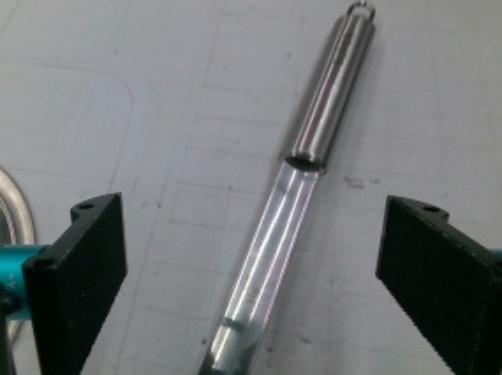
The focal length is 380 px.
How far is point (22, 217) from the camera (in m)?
0.175
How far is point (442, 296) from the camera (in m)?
0.078
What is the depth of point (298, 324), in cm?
14.9
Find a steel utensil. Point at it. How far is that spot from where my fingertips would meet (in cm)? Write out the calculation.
Where the fingertips would meet: at (247, 226), depth ≈ 11.4 cm
Steel utensil: at (282, 208), depth ≈ 17.0 cm
Forward = object depth − fingertip depth = 17.0 − 11.4 = 5.6 cm
Right of the fingertips ≈ 2.0 cm
Down from the fingertips ≈ -0.4 cm
Total distance = √(forward² + right² + down²) = √(5.6² + 2.0² + (-0.4)²) = 6.0 cm
